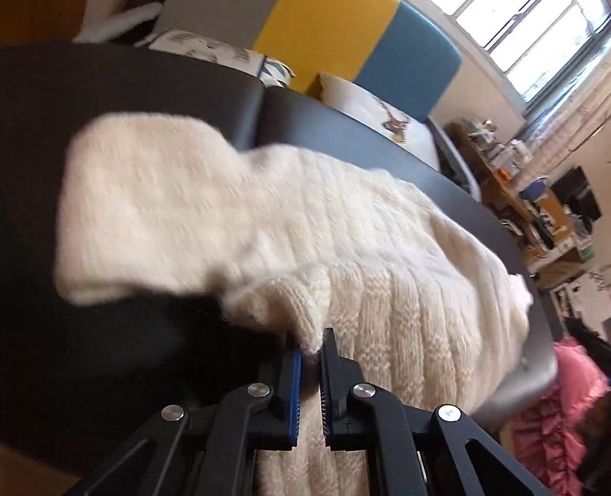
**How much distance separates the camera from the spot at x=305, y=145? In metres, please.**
0.37 m

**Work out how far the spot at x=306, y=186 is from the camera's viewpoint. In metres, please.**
0.26 m

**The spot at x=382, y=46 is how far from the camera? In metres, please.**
0.79 m

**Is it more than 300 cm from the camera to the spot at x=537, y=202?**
no

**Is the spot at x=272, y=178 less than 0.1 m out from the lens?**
no

